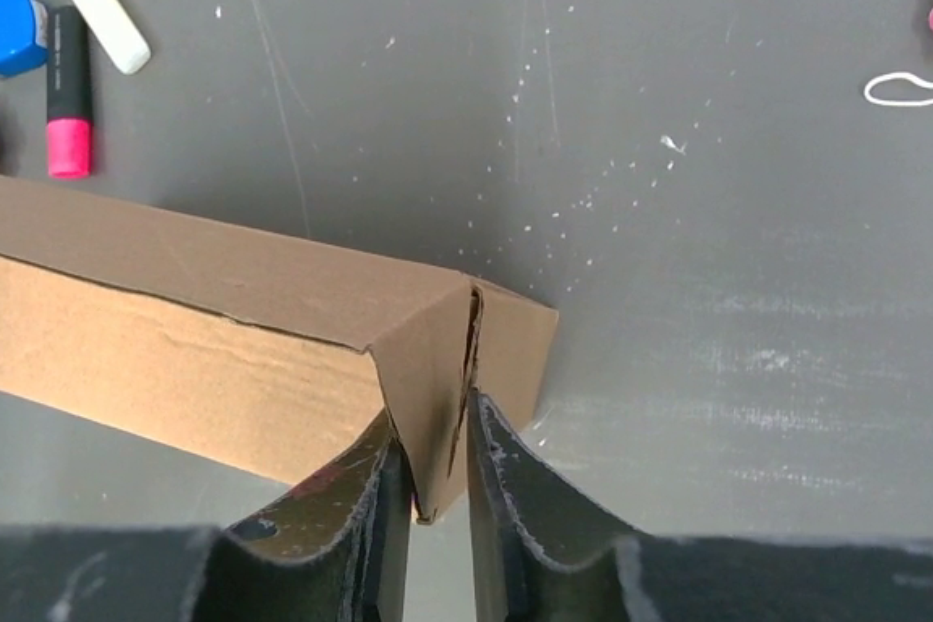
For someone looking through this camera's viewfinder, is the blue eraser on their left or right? left
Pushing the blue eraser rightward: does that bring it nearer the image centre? yes
